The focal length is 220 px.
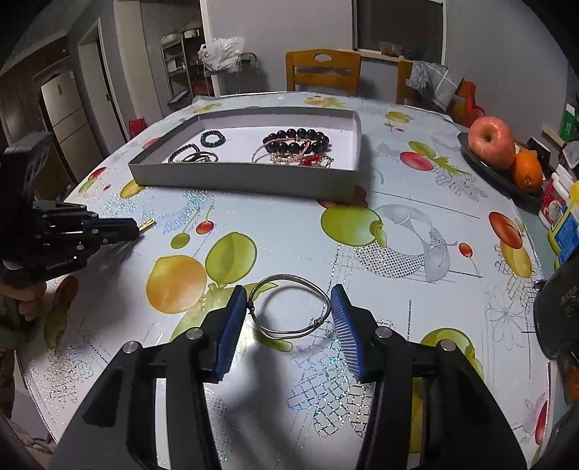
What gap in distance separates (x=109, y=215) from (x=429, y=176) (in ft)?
1.377

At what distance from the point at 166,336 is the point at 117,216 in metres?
0.189

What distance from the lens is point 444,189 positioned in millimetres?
215

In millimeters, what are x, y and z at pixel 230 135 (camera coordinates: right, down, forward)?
(-96, -172, 340)

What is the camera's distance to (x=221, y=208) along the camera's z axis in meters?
0.211

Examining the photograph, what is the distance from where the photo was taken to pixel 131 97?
1.520 meters

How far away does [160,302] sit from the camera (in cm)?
14.3

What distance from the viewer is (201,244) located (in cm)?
18.0

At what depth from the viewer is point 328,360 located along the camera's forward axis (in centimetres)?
11.3

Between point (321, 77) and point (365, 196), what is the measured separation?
3.591 ft

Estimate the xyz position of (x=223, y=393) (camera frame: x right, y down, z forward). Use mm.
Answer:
(-36, 90, 101)

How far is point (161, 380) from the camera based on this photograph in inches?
4.08

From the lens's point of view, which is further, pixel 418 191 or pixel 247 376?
pixel 418 191

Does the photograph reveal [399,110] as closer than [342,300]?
No

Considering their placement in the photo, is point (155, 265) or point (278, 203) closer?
point (155, 265)

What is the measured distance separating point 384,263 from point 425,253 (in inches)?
1.64

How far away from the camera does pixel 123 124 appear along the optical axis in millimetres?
1853
